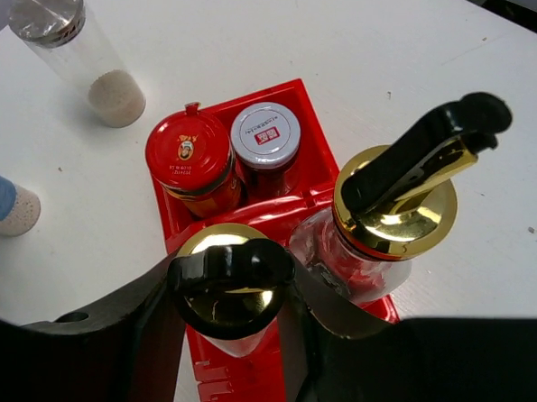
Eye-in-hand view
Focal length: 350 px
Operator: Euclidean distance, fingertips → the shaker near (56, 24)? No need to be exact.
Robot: ~281 millimetres
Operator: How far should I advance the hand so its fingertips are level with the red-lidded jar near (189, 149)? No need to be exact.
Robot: ~124 millimetres
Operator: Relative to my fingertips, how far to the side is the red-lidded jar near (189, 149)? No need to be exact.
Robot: 39 millimetres to the left
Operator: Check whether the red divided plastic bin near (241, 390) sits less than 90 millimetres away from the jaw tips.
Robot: no
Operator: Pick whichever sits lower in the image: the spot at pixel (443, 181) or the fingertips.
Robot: the fingertips
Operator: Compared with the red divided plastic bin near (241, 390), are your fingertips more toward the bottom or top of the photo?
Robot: top
